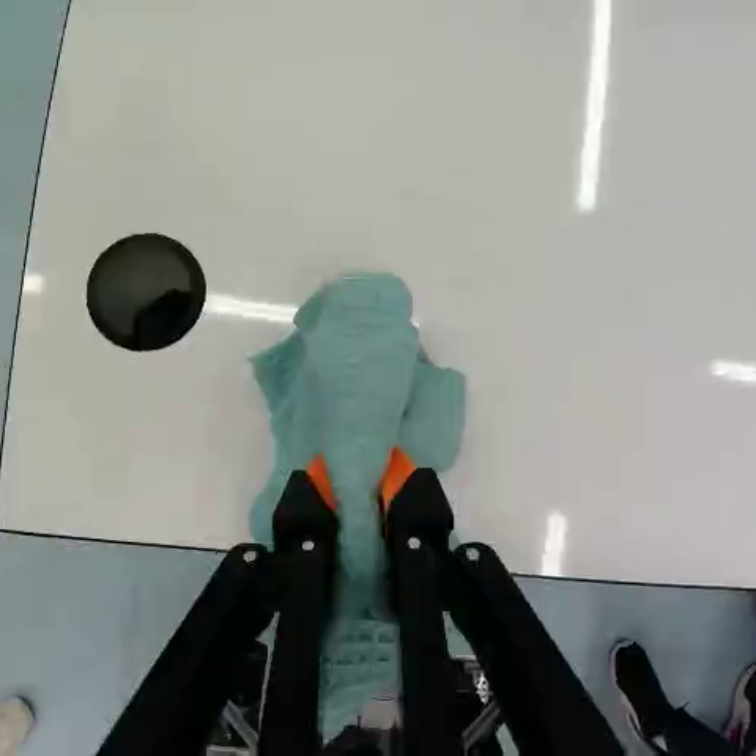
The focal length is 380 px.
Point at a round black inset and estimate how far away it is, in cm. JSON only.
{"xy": [144, 293], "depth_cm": 28.0}
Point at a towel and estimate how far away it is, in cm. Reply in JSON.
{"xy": [366, 372], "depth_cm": 15.0}
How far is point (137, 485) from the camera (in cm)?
27.4
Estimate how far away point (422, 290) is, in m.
0.281
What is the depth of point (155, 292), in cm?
28.0
